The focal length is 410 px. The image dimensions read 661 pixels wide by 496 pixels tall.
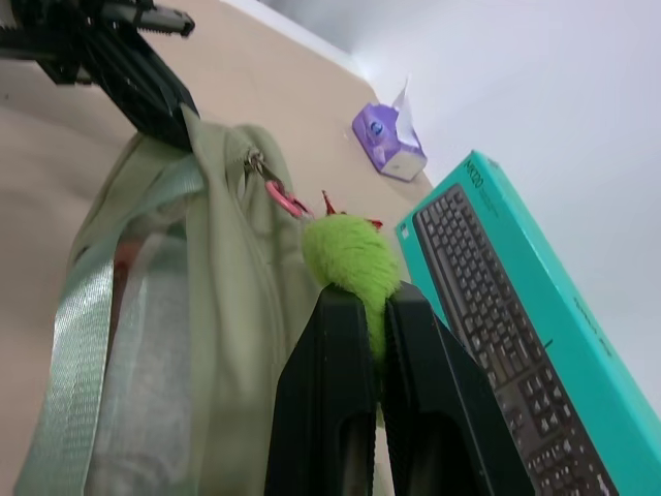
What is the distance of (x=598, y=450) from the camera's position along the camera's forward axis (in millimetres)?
311

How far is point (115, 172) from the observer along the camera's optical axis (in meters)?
0.212

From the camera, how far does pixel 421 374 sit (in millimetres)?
64

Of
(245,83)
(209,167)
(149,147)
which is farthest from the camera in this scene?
(245,83)

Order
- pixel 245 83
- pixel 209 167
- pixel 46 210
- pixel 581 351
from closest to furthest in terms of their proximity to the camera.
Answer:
pixel 209 167
pixel 46 210
pixel 581 351
pixel 245 83

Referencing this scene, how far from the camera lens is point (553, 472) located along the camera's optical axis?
0.328 m

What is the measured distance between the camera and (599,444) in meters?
0.312

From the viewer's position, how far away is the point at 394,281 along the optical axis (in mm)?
84

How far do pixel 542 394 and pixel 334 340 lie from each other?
0.362 m

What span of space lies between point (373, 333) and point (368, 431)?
20 mm

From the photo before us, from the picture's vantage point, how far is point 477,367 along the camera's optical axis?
6.8 cm

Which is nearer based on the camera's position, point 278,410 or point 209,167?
point 278,410

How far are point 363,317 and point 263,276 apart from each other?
74 millimetres

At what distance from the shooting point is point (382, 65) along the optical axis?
35.77 inches

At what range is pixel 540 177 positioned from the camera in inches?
25.72

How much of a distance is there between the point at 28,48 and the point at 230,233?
130 millimetres

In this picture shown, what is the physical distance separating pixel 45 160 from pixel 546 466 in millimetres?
463

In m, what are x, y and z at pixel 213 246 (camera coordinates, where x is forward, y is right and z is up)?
(0.135, -0.037, 0.000)

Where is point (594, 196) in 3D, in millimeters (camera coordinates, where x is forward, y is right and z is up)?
(595, 399, 74)

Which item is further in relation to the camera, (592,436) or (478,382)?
(592,436)

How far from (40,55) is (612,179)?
2.213 ft

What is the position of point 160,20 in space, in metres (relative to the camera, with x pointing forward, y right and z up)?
(0.205, -0.083, 0.116)

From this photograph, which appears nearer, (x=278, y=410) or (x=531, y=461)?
(x=278, y=410)
